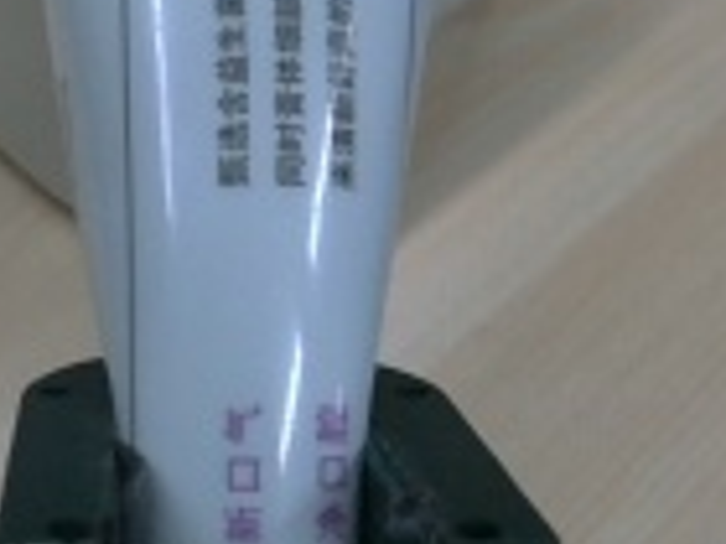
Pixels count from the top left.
Prompt: From the viewpoint of this shot, is the spot at column 251, row 106 under 6.8cm away? Return a boolean.
Response: false

Prompt: What's the camera depth reading for the spot at column 54, row 328?
Response: ~22.2cm

Prompt: Tell me the distance from the camera to the spot at column 604, row 406.
Response: ~24.2cm

Prompt: Range to the spot at column 7, row 163?
Response: ~24.2cm

